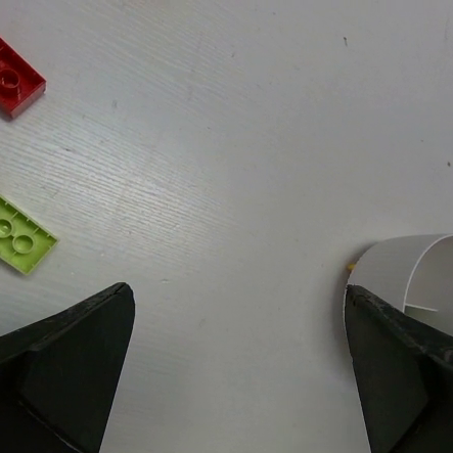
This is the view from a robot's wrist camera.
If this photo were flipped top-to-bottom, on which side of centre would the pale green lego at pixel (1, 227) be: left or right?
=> Left
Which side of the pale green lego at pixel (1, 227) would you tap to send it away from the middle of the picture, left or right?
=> Right
